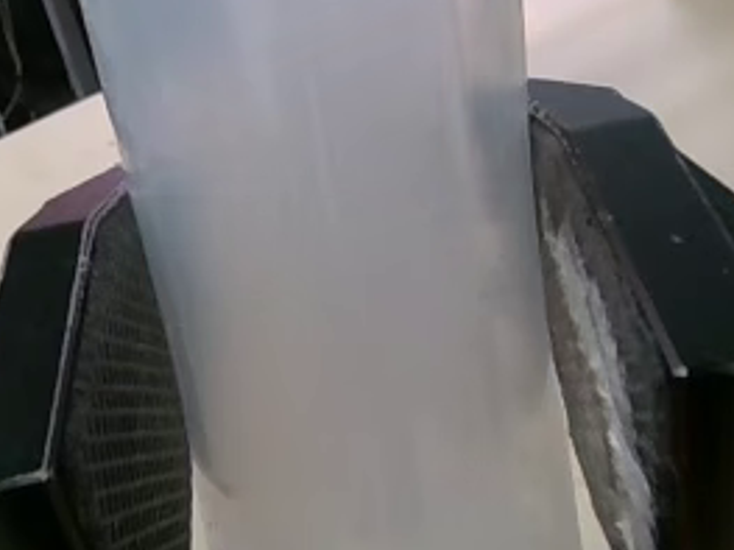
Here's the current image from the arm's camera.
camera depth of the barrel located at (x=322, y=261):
8.4cm
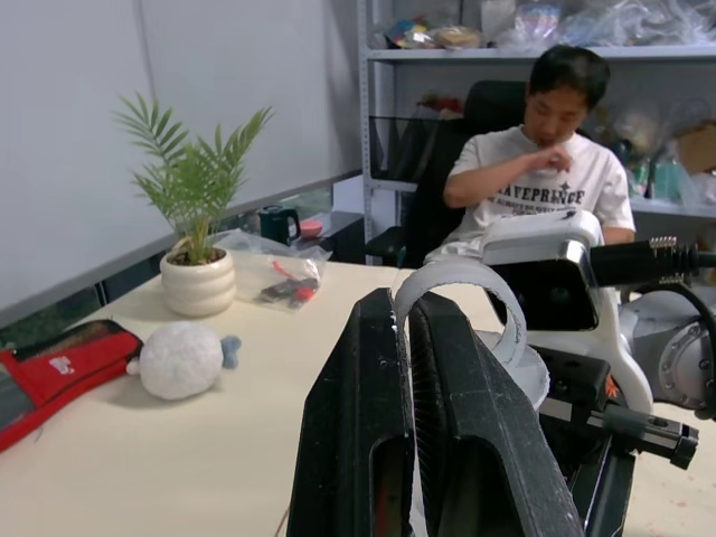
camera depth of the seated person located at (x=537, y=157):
111.5cm
